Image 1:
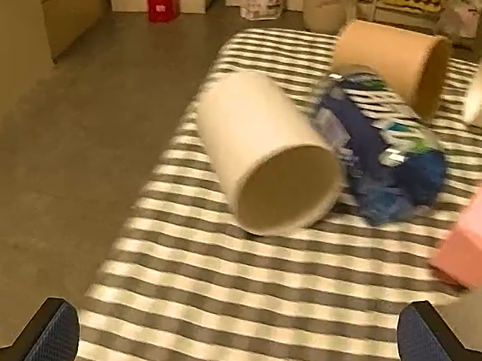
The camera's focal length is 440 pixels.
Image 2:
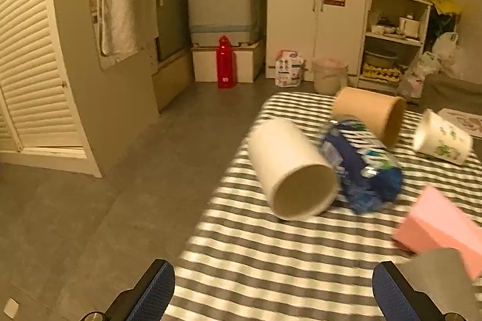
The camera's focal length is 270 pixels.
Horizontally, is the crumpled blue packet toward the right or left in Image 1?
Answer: right
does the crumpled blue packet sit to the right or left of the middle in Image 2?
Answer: right
